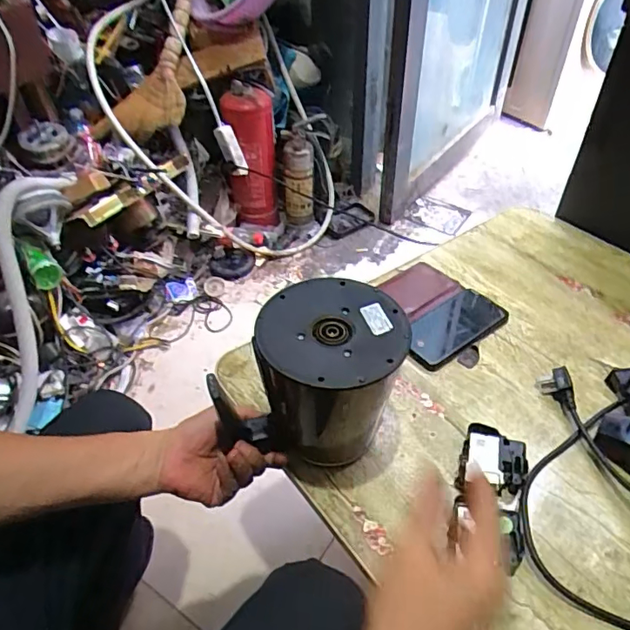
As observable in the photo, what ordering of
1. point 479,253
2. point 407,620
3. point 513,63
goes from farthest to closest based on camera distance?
point 513,63 → point 479,253 → point 407,620

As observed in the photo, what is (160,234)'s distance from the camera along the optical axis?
1.49 metres

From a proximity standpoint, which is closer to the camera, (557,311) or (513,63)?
(557,311)

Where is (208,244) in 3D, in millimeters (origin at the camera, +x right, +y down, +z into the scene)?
(-319, -212, 1560)

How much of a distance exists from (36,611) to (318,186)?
129.5 cm

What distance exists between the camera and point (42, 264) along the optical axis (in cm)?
125.5

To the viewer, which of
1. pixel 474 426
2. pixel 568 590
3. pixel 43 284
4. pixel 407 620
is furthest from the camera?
pixel 43 284

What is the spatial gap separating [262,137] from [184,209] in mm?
305

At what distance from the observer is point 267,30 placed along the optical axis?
1592 millimetres

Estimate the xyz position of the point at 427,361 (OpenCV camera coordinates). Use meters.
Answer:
(0.147, 0.061, 0.681)

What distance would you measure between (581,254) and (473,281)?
19.9 cm

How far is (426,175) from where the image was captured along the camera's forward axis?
1798mm

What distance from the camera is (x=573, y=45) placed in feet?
6.63

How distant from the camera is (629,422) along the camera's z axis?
0.59 m

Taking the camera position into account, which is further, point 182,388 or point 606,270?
point 182,388

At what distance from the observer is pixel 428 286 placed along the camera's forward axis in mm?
789

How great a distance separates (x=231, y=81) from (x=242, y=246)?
0.46 m

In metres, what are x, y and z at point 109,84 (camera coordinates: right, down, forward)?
(-0.598, -0.669, 1.517)

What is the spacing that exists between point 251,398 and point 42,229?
2.925ft

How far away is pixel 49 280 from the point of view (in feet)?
4.13

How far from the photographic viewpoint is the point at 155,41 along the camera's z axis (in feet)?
4.96

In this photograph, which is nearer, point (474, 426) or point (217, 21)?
point (474, 426)

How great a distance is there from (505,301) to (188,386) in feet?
2.60
